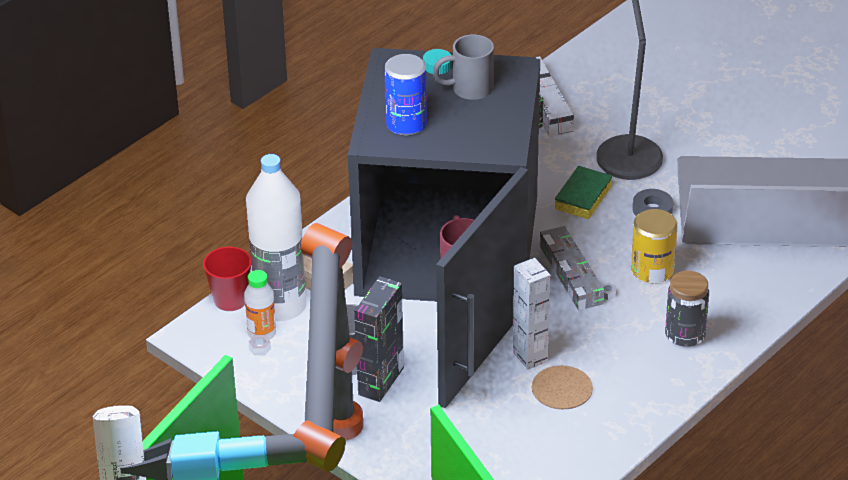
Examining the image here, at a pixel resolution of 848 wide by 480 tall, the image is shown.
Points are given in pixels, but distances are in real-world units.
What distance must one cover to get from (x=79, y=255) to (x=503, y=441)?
5.333ft

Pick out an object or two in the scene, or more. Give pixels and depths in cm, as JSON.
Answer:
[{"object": "coaster", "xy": [562, 387], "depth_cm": 381.5}, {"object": "mug", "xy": [469, 67], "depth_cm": 385.9}]

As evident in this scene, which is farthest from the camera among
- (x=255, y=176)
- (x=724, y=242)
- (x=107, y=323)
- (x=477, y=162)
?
(x=255, y=176)

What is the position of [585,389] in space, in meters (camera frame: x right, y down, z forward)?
(0.261, 0.242, 3.811)

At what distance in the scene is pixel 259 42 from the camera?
17.677 ft

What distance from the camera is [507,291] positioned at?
151.83 inches

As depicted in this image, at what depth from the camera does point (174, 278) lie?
5015 mm

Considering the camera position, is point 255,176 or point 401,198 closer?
point 401,198

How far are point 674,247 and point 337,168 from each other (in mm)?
1461

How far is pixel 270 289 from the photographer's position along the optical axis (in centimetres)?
386.8

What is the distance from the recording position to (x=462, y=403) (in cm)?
379.6

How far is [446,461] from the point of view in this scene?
335.9cm

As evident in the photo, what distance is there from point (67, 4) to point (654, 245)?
1626 millimetres

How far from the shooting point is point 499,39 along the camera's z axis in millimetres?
5653

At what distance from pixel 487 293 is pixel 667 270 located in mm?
379

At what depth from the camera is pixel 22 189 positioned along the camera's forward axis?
5139 mm

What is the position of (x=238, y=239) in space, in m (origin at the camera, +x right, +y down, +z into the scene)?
(-0.402, -0.001, 5.108)

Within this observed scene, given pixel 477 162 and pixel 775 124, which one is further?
pixel 775 124
